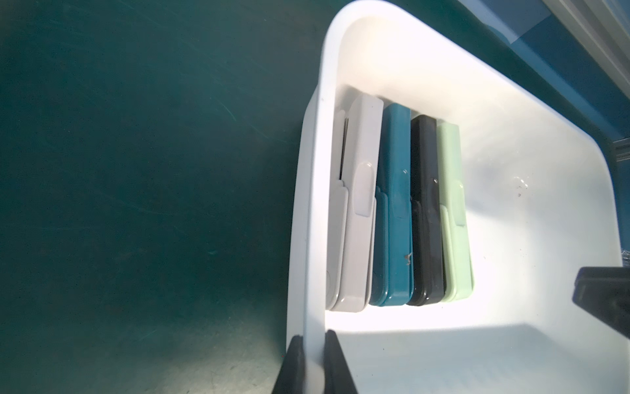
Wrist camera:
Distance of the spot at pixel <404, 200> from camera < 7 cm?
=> No
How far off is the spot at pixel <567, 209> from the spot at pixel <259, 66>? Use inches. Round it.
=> 14 in
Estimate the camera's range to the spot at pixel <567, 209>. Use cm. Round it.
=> 26 cm
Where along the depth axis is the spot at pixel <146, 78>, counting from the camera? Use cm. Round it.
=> 14 cm
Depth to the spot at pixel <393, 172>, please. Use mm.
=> 148 mm
